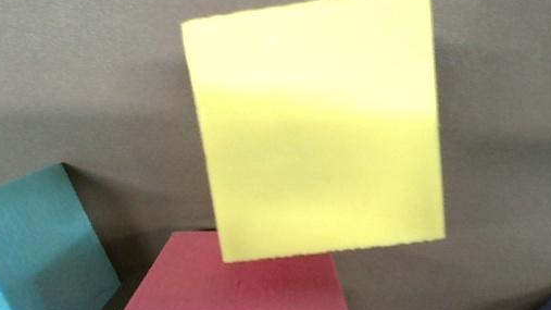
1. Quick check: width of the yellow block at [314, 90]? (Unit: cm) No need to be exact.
~6 cm
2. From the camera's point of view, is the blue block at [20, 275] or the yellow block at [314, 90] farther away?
the blue block
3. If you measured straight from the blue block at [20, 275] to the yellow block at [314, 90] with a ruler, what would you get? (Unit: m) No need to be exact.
~0.11 m
